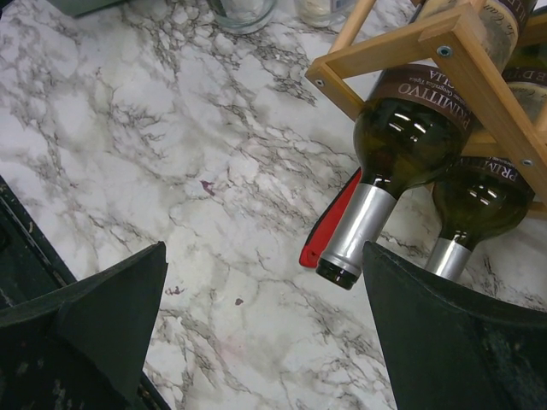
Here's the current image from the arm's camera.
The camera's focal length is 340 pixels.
In the direction the gripper is pointing, how far off is the wooden wine rack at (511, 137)? Use centimeters.
I'd say 7.7 cm.
how much do we shift the wrist sideways to center the fingers on the wooden wine rack
Use centimeters.
14.6 cm to the right, more or less.
What direction, left or right, puts the gripper in line with the black cap at (343, 278)?
Pretty sure it's right.
How far forward must the end effector still travel before its fingertips come level with the black cap at (343, 278)? Use centimeters.
I'd say 2.2 cm.
left or right for the wine bottle at (414, 123)
Right, no doubt.
How far forward must the end effector still travel before its fingertips come level with the wine bottle at (414, 123)? Use centimeters.
Roughly 9.1 cm ahead of the tips.
